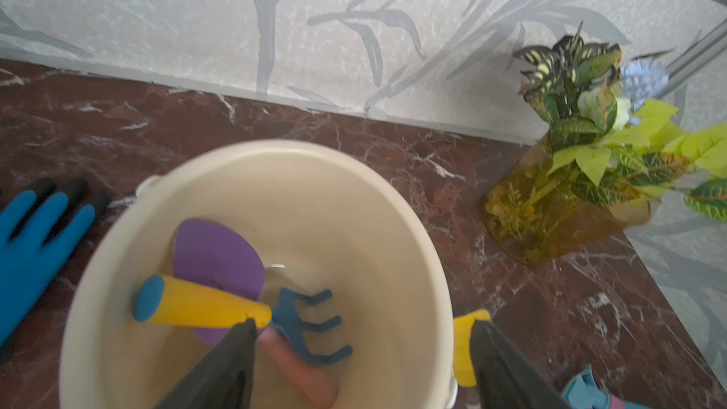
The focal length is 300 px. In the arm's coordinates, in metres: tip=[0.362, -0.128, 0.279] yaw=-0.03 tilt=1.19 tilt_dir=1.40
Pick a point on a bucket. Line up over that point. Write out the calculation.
Bucket: at (260, 152)
Where the gripper would land: (269, 400)
Error right in the image: about -0.051 m
Error up in the image: about 0.133 m
Image right, in the arm's axes = (cos(yaw), sin(yaw)) = (cos(-0.03), sin(-0.03)) = (1.000, -0.030)
Image up, in the arm's axes = (-sin(yaw), cos(yaw)) = (0.030, 1.000)
Move = error right * image right + error up * image up = -0.051 * (1.000, -0.030) + 0.133 * (0.030, 1.000) = (-0.047, 0.135) m
Goal = tip + move = (0.362, -0.128) + (-0.047, 0.135) = (0.315, 0.007) m
Length of the move = sqrt((-0.047)^2 + 0.135^2) = 0.143 m
Already lined up (within 0.02 m)? 0.143 >= 0.02, so no
